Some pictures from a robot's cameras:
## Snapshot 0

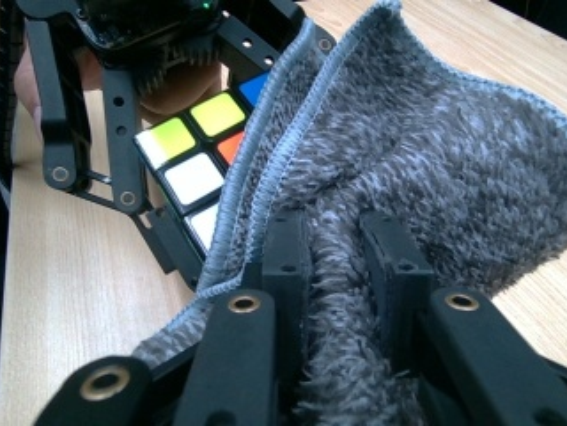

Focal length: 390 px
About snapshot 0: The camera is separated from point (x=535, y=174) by 4 in.
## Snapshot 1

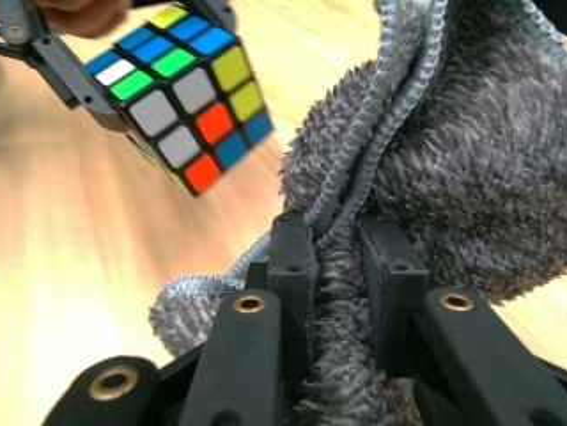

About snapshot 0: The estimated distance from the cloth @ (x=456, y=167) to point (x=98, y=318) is 8 in.
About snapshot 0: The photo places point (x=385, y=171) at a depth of 4 in.
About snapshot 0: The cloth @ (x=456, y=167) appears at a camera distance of 4 in.
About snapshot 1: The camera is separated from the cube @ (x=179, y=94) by 6 in.
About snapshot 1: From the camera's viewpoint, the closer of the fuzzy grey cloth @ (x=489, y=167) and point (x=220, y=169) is the fuzzy grey cloth @ (x=489, y=167).
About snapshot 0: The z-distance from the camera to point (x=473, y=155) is 4 in.
